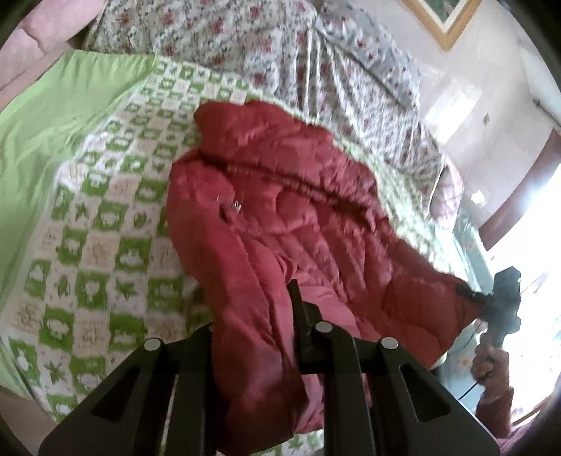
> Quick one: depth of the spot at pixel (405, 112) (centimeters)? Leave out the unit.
69.9
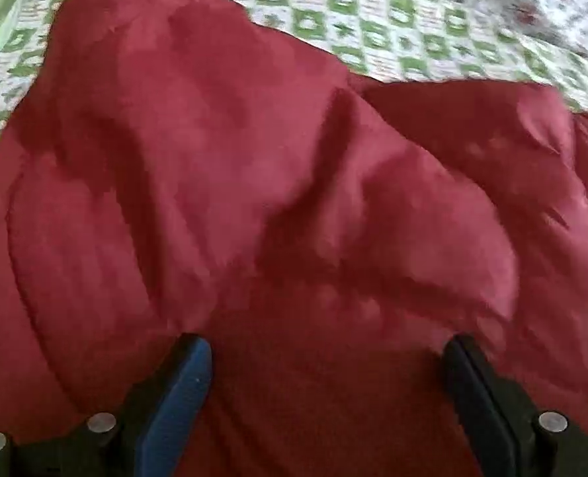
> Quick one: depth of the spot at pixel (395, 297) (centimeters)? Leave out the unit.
12.7
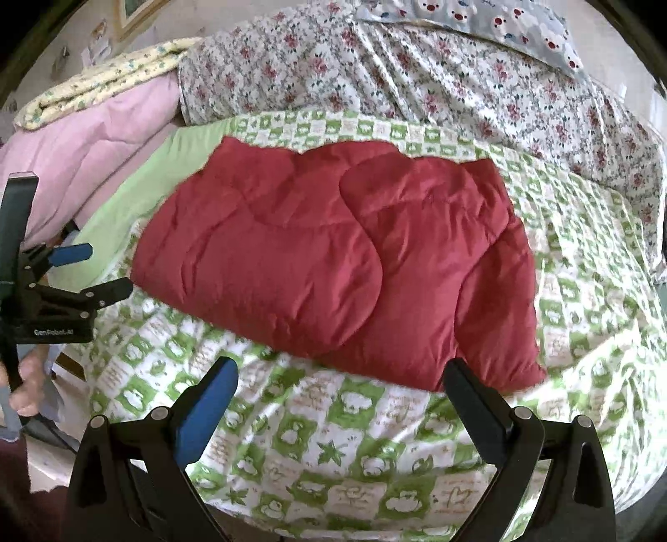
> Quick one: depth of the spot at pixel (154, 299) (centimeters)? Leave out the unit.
30.4
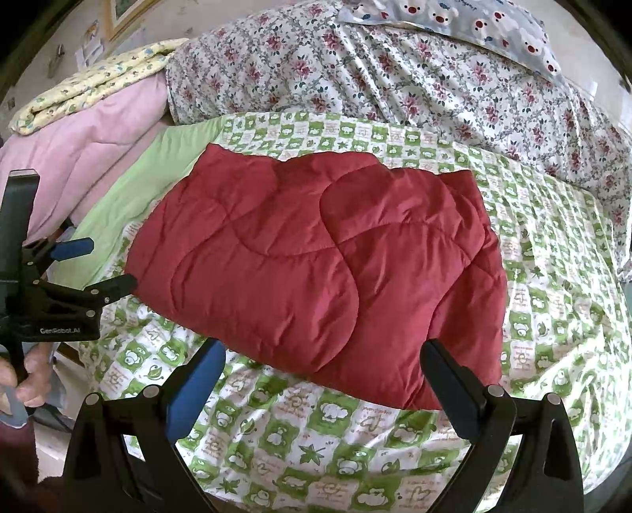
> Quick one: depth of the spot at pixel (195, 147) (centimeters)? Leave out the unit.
61.8
